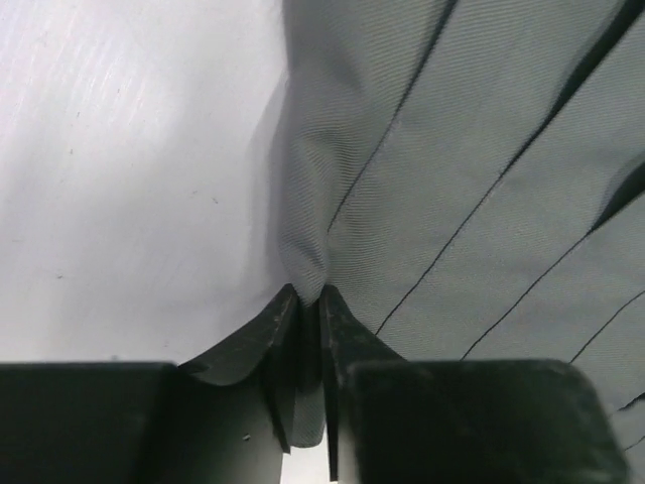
How far from the camera would you say the surface at (421, 308) is?

About 163 mm.

Check whether the surface at (378, 399) lies at a greater depth than the surface at (127, 142). True or false?

False.

How far is it from the surface at (124, 358) over to the surface at (378, 399)?

About 141 mm.

